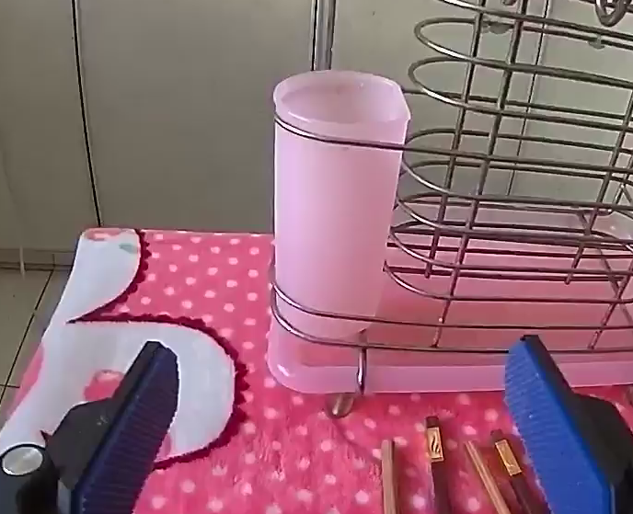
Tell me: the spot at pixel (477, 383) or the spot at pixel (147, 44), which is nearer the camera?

The spot at pixel (477, 383)

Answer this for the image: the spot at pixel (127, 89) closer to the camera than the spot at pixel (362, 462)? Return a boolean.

False

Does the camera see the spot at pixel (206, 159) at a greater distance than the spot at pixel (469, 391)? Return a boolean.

True

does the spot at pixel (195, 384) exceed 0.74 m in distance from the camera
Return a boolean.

False

